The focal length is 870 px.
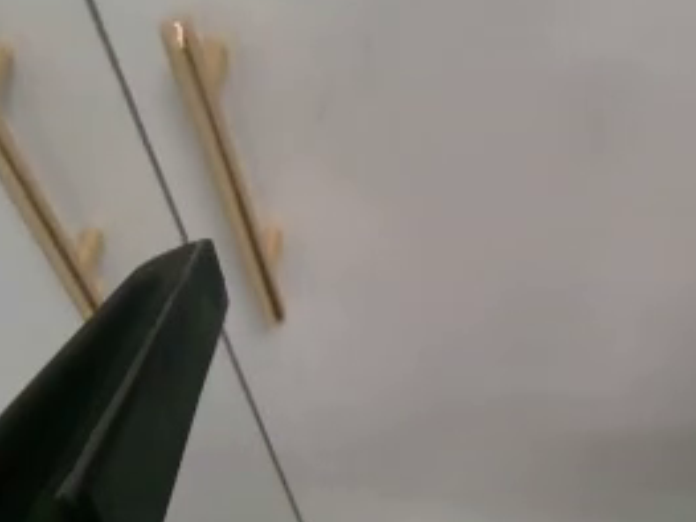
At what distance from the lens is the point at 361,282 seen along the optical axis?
40.5 cm

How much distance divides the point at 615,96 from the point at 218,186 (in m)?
0.151

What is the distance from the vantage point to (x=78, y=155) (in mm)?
363

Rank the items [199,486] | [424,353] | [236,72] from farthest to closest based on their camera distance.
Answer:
[199,486] → [424,353] → [236,72]

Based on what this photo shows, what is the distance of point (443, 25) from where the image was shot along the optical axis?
29.7cm

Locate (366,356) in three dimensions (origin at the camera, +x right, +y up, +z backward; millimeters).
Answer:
(12, -50, -451)

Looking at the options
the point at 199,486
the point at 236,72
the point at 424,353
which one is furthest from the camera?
the point at 199,486

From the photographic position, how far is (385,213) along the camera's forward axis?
36.8cm

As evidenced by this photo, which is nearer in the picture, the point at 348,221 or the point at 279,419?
the point at 348,221

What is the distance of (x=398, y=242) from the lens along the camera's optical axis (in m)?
0.382

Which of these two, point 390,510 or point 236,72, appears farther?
point 390,510

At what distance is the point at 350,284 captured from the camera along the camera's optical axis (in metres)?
0.408

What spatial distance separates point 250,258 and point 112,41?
96 millimetres

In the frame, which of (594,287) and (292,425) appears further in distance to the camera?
(292,425)

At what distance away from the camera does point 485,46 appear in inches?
11.84

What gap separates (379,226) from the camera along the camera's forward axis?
0.374 m

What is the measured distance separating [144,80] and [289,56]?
0.055 meters

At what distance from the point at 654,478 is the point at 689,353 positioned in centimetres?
13.9

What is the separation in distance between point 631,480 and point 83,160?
37.7 cm

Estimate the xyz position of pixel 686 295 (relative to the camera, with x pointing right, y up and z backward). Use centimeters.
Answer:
(16.0, -1.6, -38.9)

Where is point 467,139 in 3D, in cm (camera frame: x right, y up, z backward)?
(4.7, 4.7, -33.3)

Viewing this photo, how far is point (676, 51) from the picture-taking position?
291 millimetres

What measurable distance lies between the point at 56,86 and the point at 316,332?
0.550 ft
